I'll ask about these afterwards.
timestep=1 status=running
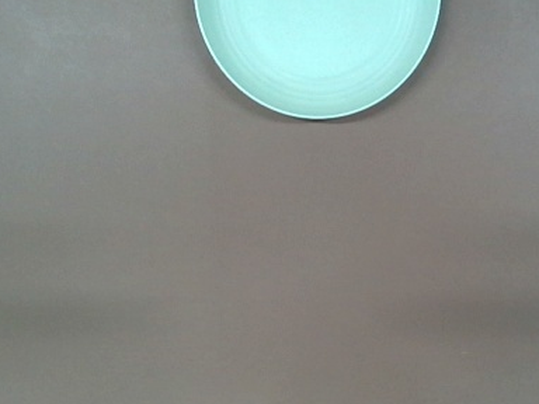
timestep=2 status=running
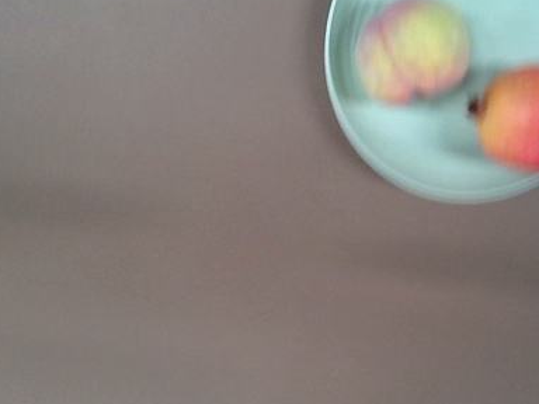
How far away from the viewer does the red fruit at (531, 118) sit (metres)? approx. 0.352 metres
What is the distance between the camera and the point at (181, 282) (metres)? approx. 0.510 metres
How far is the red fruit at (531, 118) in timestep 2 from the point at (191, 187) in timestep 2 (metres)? approx. 0.279 metres
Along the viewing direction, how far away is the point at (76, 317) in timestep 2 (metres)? approx. 0.539 metres
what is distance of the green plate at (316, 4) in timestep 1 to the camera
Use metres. approx. 0.526 metres
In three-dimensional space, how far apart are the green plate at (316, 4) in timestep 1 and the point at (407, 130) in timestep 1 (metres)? approx. 0.147 metres
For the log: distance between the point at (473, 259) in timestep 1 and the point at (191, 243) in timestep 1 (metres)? approx. 0.292 metres
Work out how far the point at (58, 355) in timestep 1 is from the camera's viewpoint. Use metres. approx. 0.617 metres
